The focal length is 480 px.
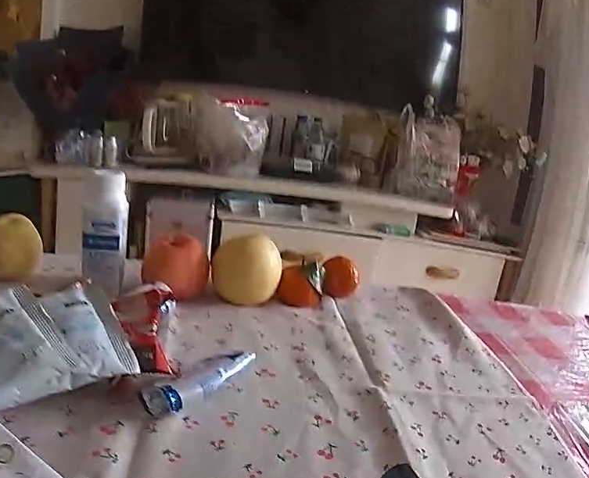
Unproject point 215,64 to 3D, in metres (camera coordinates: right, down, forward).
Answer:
(-0.257, -0.650, 1.681)

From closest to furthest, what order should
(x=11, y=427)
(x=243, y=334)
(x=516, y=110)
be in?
(x=11, y=427) < (x=243, y=334) < (x=516, y=110)

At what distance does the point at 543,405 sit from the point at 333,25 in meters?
1.604

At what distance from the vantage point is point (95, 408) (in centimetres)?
30.8

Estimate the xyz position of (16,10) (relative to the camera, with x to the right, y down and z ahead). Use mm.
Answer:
(-999, -967, 1516)

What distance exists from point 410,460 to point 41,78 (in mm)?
1603

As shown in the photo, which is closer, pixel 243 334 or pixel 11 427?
pixel 11 427

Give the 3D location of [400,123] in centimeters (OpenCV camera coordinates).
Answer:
(40.3, -43.6, 173.3)

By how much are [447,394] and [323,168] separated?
136.8cm

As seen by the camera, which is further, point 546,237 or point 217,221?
point 546,237

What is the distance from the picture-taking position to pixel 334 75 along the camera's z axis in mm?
1761

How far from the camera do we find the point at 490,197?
1.821 m

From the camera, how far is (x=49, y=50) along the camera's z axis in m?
1.489

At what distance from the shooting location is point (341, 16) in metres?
1.700

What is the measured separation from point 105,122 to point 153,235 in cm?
47.2

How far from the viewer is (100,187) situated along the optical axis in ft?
1.621

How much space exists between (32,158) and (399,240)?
1.320m

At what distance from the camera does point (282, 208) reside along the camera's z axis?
64.79 inches

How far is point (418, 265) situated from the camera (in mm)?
1714

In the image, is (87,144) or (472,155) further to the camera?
(472,155)

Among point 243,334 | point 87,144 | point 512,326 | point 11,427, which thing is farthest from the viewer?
point 87,144

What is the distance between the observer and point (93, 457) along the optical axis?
257 mm

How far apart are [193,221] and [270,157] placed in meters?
0.356
